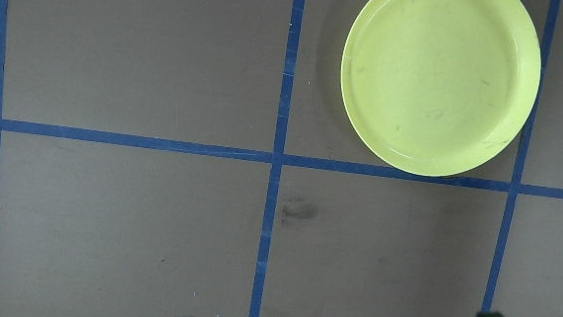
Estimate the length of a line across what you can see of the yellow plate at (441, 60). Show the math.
Physical size ≈ 18.3 cm
Edges: (341, 70), (539, 70)
Size in pixels = 539 - 341 = 198 px
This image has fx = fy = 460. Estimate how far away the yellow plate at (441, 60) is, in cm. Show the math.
Depth = focal length × physical size / size in pixels = 460 × 18.3 / 198 = 42.5 cm
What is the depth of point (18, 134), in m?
0.392
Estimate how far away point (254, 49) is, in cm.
40.0
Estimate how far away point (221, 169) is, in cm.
41.6
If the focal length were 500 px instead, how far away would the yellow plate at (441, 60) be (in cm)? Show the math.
Depth = focal length × physical size / size in pixels = 500 × 18.3 / 198 = 46.2 cm
